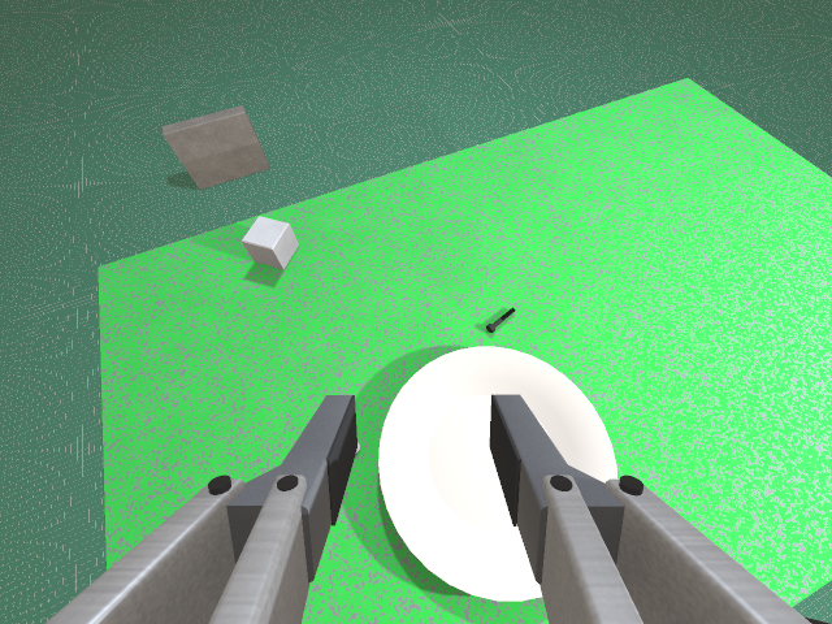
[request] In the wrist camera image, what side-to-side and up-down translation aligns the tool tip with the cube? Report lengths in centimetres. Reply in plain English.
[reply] Jog 16.3 centimeters to the left and 4.7 centimeters up.
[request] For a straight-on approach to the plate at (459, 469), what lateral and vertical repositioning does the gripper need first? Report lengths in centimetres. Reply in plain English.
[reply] Roughly 3.2 centimeters to the right and 13.8 centimeters down.
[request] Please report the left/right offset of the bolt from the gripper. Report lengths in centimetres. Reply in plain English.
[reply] About 7.9 centimeters to the right.
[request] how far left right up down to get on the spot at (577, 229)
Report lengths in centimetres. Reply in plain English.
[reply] Shift 18.8 centimeters to the right and 5.9 centimeters up.
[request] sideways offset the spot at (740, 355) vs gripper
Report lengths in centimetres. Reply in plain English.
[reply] Probably 31.4 centimeters to the right.
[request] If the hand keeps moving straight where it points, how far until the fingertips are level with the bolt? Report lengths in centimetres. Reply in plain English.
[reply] I'd say 25.2 centimeters.
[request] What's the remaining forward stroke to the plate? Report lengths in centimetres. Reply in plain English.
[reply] Close to 15.9 centimeters.
